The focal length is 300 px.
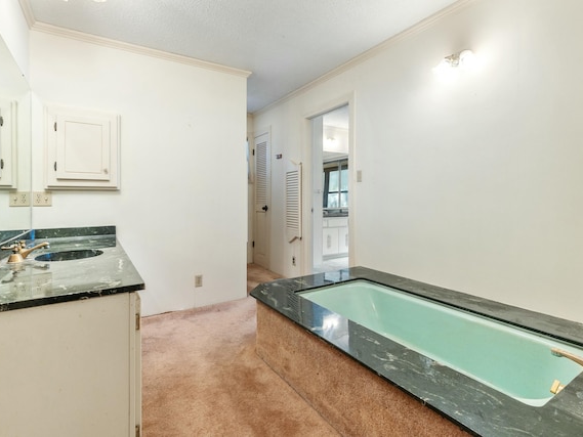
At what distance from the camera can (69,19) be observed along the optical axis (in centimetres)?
224

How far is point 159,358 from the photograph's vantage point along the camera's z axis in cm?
199

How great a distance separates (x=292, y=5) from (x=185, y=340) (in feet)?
8.25

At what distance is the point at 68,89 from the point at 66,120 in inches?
10.1

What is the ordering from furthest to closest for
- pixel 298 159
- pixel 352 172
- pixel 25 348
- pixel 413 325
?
pixel 298 159
pixel 352 172
pixel 413 325
pixel 25 348

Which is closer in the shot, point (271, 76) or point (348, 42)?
point (348, 42)

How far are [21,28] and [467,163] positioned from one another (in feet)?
10.3

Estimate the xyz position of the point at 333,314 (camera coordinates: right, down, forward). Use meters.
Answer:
(0.23, 0.52, 1.62)

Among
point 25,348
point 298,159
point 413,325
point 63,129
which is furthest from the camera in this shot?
point 298,159

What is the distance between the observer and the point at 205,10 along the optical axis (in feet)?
6.97

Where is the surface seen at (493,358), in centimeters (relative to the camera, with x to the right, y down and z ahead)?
(100, 70, 148)

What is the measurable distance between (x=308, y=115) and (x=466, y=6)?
1812 mm

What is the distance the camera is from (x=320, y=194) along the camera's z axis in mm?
3889

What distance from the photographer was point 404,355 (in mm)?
1194

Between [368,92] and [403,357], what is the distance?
7.72 feet

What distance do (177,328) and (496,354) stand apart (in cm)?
220

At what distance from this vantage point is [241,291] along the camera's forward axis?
320 centimetres

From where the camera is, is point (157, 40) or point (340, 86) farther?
point (340, 86)

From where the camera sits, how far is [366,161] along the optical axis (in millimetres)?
2798

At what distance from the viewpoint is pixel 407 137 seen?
2.44m

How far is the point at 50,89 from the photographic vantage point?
7.61 ft

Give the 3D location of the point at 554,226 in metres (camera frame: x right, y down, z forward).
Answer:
(1.47, 0.05, 1.65)

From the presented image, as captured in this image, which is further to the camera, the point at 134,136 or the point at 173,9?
the point at 134,136
